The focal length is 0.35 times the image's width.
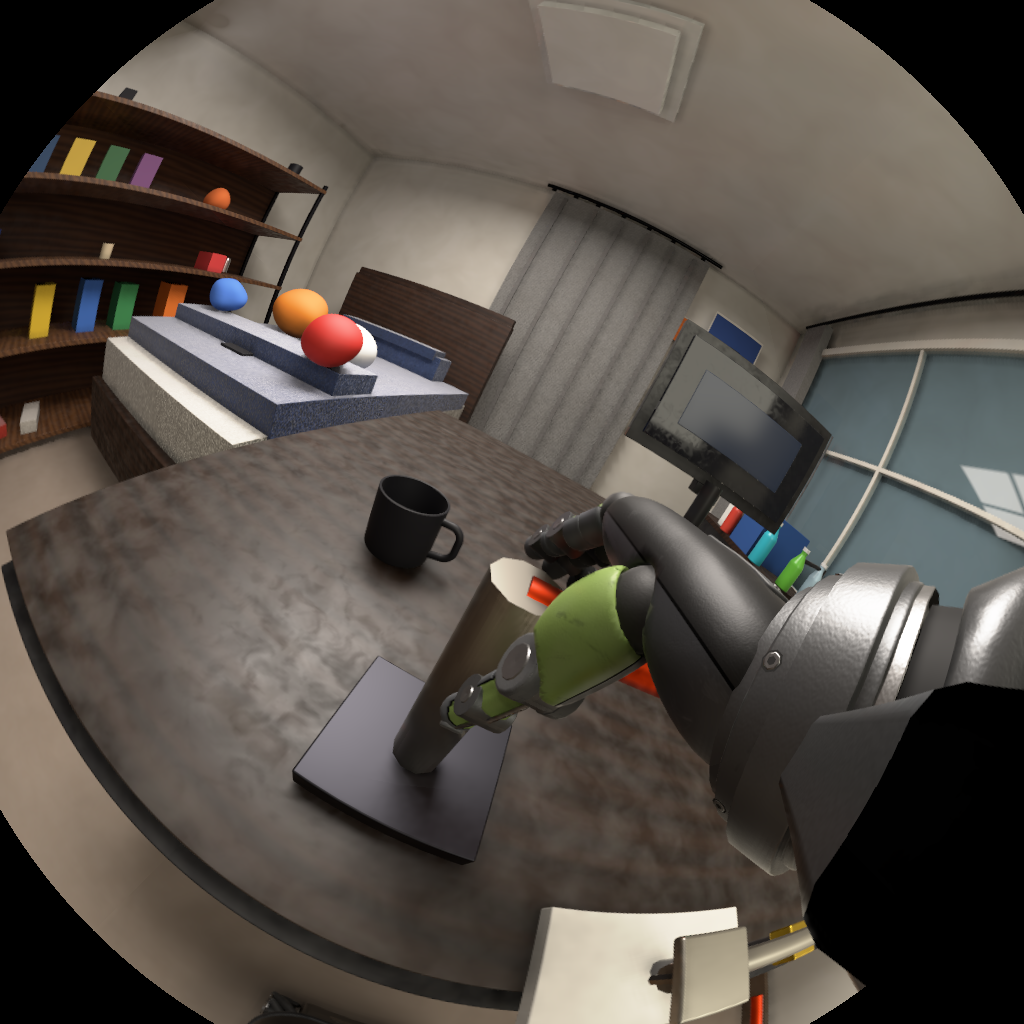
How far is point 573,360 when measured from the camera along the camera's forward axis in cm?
256.1

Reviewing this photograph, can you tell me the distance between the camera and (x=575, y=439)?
9.038 feet

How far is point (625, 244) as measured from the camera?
2.17 m

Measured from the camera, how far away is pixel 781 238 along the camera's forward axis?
1281mm

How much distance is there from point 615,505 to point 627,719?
0.39 m

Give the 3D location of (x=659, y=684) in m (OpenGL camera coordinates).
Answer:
(0.032, -0.037, -0.066)

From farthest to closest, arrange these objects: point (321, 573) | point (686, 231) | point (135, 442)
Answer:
point (686, 231) > point (135, 442) > point (321, 573)

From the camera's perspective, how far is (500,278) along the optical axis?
257.0 centimetres

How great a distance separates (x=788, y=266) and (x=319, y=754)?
9.906 ft

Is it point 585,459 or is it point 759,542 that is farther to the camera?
point 585,459

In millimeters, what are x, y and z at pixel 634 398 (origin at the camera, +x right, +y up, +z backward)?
(950, 880, -2563)

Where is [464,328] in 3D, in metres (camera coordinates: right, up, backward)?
(-0.342, 1.319, -2.320)

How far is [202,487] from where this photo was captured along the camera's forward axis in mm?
362

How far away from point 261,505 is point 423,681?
33.1cm

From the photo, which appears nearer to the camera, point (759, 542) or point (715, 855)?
point (715, 855)

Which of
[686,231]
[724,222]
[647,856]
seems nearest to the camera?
[647,856]

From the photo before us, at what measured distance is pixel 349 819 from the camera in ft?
0.55

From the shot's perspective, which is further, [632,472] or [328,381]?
[632,472]

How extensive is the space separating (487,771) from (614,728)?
0.20 metres

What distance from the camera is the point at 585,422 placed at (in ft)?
8.85

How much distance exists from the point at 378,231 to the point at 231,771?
3.94 metres

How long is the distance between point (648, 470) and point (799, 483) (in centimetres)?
192.6

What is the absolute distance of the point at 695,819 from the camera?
0.26 m
